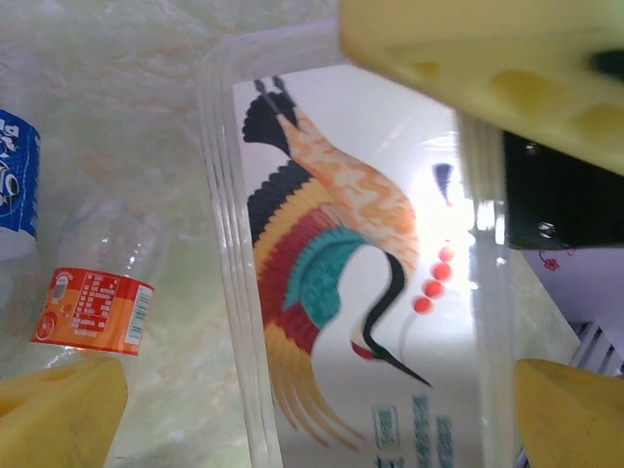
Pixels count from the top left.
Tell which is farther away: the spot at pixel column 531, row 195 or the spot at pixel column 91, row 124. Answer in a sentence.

Checking the spot at pixel column 531, row 195 against the spot at pixel column 91, row 124, the farther from the camera turns out to be the spot at pixel column 91, row 124.

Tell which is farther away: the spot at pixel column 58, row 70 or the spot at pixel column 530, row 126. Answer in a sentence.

Checking the spot at pixel column 58, row 70 against the spot at pixel column 530, row 126, the farther from the camera turns out to be the spot at pixel column 58, row 70.

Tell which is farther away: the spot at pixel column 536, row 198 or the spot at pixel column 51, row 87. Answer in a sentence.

Checking the spot at pixel column 536, row 198 against the spot at pixel column 51, row 87, the farther from the camera turns out to be the spot at pixel column 51, row 87.

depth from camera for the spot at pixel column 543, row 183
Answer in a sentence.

The spot at pixel column 543, row 183 sits 12.0 cm from the camera.

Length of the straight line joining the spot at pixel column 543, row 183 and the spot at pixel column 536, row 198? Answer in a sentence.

Measured point to point, the spot at pixel column 543, row 183 and the spot at pixel column 536, row 198 are 0.5 cm apart.

